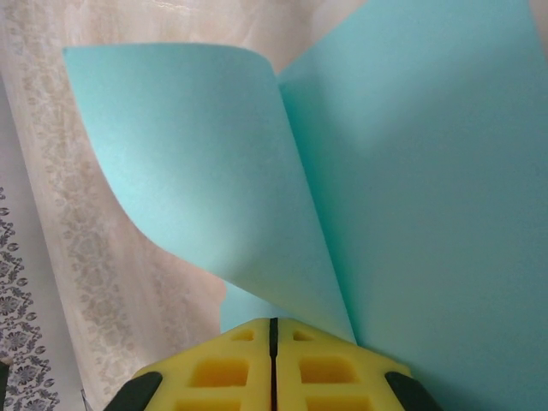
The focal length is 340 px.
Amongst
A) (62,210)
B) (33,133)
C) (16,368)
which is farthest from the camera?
(16,368)

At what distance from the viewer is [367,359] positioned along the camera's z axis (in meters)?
0.068

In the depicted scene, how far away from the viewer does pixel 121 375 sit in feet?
0.961

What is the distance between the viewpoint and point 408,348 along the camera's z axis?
0.067 m

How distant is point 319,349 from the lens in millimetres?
72

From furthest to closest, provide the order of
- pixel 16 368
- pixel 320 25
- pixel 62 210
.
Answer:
pixel 16 368 → pixel 62 210 → pixel 320 25

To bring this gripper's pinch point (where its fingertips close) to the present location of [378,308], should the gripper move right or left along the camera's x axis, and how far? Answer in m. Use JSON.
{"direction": "right", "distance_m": 0.021}

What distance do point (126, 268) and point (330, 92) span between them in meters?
0.184

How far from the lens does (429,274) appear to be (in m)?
0.060

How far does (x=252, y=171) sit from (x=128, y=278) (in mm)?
175

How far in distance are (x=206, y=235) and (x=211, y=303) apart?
0.231ft

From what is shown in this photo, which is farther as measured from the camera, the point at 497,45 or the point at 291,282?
the point at 291,282

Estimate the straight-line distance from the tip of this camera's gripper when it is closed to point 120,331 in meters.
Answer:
0.211

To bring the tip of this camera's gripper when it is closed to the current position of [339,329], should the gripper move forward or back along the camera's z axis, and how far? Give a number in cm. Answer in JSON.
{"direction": "back", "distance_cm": 1.9}

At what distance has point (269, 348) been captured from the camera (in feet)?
0.238

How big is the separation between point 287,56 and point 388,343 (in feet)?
0.215

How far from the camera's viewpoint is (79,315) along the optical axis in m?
0.417

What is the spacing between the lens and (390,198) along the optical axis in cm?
6.3

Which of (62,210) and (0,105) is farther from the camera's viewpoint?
(0,105)

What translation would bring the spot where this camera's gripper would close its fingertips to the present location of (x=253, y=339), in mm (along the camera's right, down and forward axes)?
(-5, -5, -16)

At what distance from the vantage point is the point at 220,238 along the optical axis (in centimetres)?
6.5

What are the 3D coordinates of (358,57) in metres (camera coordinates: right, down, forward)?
(0.016, -0.028, 0.062)

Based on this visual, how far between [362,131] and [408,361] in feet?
0.153

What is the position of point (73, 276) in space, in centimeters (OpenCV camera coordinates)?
(-23.4, 7.9, 38.8)

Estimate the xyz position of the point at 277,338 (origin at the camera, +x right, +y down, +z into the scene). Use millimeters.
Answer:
(1, 30, 77)

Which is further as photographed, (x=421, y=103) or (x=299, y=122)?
(x=299, y=122)

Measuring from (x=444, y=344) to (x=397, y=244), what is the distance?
20 millimetres
